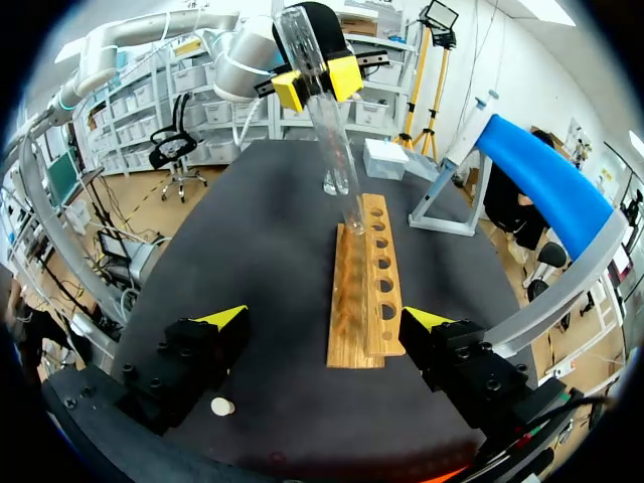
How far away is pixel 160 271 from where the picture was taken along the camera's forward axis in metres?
0.29

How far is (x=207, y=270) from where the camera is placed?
30.4 centimetres

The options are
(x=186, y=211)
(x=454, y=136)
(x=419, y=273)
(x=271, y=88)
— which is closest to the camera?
(x=271, y=88)

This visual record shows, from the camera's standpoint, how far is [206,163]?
78.24 inches

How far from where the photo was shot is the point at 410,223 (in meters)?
0.41

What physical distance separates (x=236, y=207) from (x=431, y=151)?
7.976ft

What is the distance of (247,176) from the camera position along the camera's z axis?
1.695 feet

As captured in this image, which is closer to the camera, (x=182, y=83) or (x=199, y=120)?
(x=182, y=83)

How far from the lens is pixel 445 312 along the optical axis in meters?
0.27

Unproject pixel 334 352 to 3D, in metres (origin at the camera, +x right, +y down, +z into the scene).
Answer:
(0.010, 0.137, 0.220)

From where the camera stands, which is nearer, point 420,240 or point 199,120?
point 420,240

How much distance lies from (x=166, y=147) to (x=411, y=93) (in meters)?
2.18

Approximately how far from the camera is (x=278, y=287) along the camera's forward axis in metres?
0.30

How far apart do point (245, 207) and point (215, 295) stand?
20.8 centimetres

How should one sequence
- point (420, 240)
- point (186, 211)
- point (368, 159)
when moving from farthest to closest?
1. point (186, 211)
2. point (368, 159)
3. point (420, 240)

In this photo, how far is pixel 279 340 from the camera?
0.783 feet

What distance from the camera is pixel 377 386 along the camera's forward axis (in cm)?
19.9

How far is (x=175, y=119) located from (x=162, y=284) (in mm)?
2006

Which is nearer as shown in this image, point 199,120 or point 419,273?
point 419,273

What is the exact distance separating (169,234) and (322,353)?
65.77 inches

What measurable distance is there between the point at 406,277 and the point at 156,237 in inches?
70.33

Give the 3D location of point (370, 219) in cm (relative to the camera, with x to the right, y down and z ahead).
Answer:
(6.0, -2.0, 28.2)

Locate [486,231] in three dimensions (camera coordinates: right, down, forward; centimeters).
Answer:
(156.5, -2.9, 164.4)
